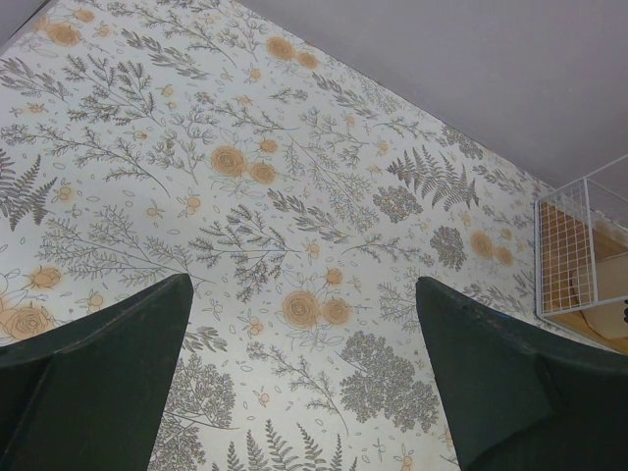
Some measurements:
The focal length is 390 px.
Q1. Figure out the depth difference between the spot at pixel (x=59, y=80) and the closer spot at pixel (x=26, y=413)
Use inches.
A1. I'd say 13.0 in.

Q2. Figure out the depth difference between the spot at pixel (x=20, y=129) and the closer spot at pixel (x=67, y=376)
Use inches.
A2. I'd say 11.4 in.

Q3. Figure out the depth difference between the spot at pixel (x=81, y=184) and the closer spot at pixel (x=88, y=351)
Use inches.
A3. I'd say 11.2 in.

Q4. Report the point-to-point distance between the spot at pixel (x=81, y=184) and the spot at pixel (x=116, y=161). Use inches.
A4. Roughly 1.6 in in a straight line.

